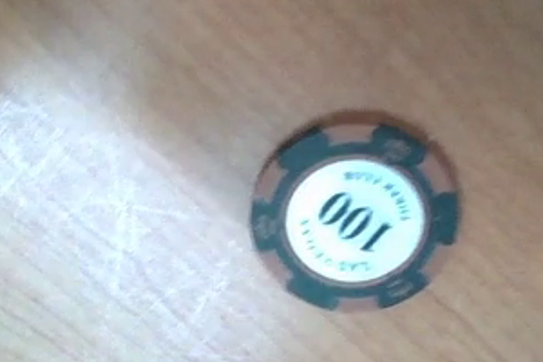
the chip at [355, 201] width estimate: 4 centimetres
